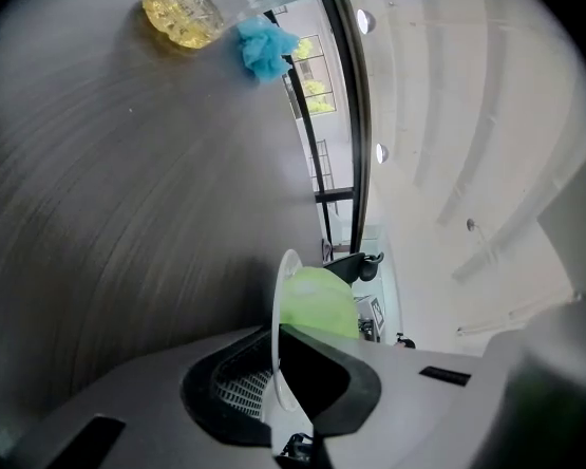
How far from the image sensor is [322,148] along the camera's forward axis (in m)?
4.777

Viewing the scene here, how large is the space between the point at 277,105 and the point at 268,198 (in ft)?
0.808

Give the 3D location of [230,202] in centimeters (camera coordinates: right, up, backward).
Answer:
(-4.9, 2.6, -12.0)

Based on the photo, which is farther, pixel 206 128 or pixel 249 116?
pixel 249 116

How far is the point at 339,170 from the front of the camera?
457.1 centimetres

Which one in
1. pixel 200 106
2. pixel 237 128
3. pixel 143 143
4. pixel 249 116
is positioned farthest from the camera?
pixel 249 116

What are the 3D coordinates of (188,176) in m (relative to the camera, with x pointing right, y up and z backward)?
(-0.060, 0.035, -0.080)

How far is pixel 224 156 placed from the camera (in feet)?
0.381

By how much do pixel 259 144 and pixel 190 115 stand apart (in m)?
0.115

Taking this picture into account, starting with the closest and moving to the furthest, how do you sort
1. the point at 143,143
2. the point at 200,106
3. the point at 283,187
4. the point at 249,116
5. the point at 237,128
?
1. the point at 143,143
2. the point at 200,106
3. the point at 237,128
4. the point at 249,116
5. the point at 283,187

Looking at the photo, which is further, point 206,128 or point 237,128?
point 237,128

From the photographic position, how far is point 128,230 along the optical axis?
0.148 ft

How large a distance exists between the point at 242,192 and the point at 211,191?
0.042 m

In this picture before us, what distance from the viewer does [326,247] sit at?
2.851 ft

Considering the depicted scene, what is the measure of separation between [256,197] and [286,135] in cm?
24.8

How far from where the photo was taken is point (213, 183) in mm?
102

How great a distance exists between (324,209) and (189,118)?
0.859 metres

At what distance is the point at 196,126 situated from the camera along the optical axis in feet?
0.282

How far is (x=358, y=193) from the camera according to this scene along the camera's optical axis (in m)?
0.756

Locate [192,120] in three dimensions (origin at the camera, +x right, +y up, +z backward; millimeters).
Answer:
(-63, 76, -82)

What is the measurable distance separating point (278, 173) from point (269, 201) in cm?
7.1

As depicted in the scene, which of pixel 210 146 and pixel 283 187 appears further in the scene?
pixel 283 187

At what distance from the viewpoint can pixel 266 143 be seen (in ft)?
0.693
